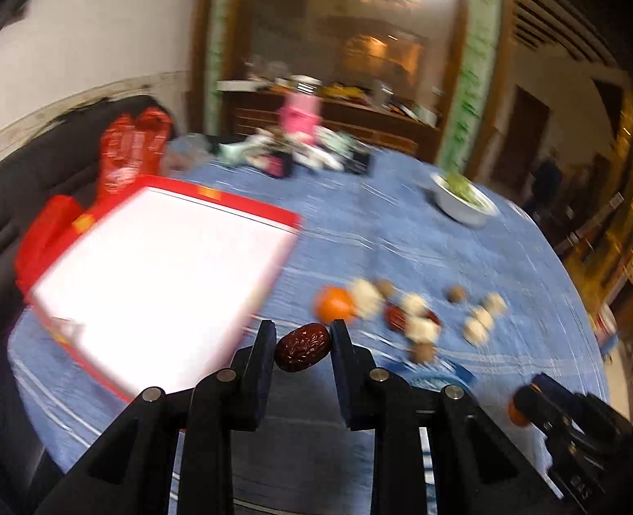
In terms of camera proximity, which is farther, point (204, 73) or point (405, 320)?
point (204, 73)

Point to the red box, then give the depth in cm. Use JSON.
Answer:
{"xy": [248, 207], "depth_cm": 31.7}

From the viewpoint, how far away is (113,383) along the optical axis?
5.16 inches

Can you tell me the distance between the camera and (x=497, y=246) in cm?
41.0

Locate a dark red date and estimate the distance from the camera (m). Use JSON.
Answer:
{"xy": [302, 346], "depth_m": 0.107}

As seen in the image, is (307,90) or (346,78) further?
(346,78)

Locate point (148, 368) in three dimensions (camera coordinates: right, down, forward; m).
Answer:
(-0.132, 0.088, 0.153)

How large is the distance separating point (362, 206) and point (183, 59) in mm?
1822

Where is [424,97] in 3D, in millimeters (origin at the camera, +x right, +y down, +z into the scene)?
(601, -868, 1086)

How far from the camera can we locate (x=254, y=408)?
0.210ft

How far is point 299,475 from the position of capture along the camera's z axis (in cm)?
12.0

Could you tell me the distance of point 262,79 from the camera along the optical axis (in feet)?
3.84

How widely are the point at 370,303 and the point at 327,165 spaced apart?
0.32m

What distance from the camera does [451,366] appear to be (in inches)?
8.10

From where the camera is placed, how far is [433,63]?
3.191 feet

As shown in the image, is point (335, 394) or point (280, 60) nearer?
point (335, 394)

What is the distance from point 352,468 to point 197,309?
0.18 m

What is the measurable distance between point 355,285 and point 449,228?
282 millimetres

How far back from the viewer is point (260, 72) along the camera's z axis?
122.2 centimetres
